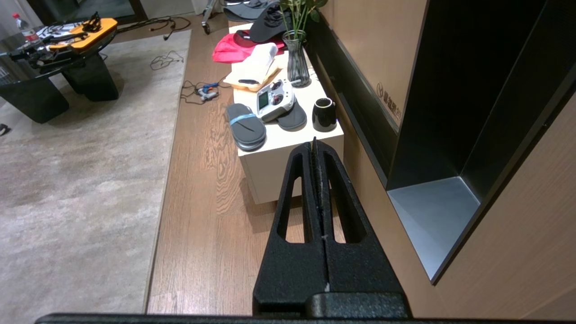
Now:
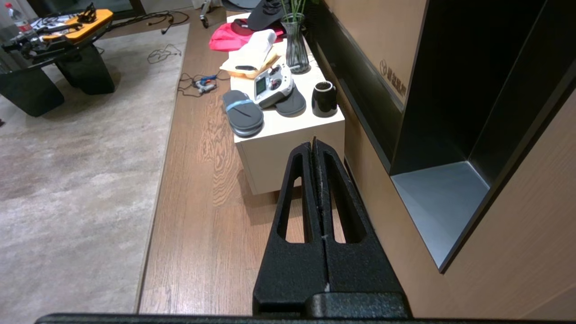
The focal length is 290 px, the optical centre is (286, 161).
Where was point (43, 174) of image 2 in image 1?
[50, 181]
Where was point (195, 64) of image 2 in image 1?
[197, 71]
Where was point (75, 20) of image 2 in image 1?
[80, 29]
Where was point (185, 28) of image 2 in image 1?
[187, 34]
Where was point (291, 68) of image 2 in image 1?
[292, 82]
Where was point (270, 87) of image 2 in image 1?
[272, 102]
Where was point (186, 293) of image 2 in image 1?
[191, 299]
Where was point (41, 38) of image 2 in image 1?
[48, 48]
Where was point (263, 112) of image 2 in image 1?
[266, 126]
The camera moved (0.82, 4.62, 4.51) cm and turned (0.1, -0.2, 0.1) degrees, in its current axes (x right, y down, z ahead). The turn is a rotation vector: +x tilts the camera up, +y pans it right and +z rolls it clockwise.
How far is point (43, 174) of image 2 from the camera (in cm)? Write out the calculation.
Same point in image 1: (50, 181)
Lens distortion: small
Corrected for the turn = (50, 181) rotated by (-0.1, 0.2, -0.1) degrees = (52, 182)
Shift in x = 52 − 43 = 9 px, too small to triangulate
Estimated depth ≈ 156.1 cm
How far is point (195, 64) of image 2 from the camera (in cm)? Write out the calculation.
Same point in image 1: (197, 71)
Lens distortion: small
Corrected for the turn = (197, 71) rotated by (-0.1, 0.2, -0.1) degrees = (198, 72)
Shift in y = 72 − 64 = 8 px, too small to triangulate
Estimated depth ≈ 221.0 cm
